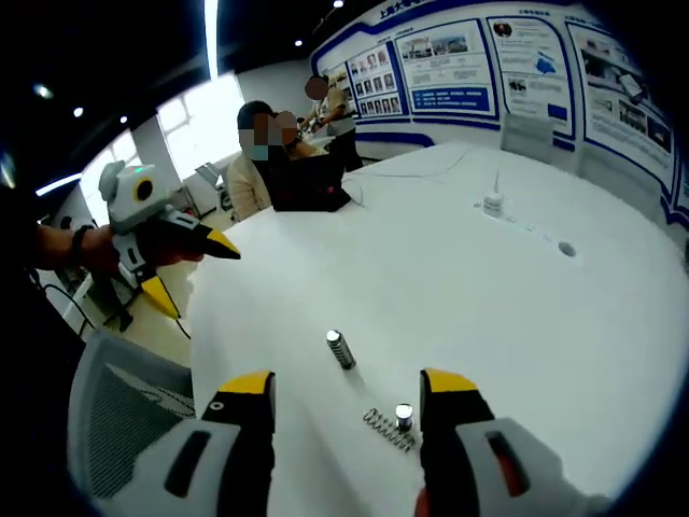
depth reading for the bare-topped pin seen at 405,415:
0.124 meters
depth reading for the loose spring seen at 380,423:
0.167 meters
depth reading for the spot at 426,175:
0.587 meters
depth reading for the spot at 498,379:
0.164 meters
depth reading for the spot at 182,119:
2.580 meters
depth reading for the spot at 223,292:
0.379 meters
closer to camera (the spot at 250,97 vs the spot at 452,344):
the spot at 452,344
Euclidean the loose spring seen at 380,423–the bare-topped pin seen at 405,415:
0.061 meters
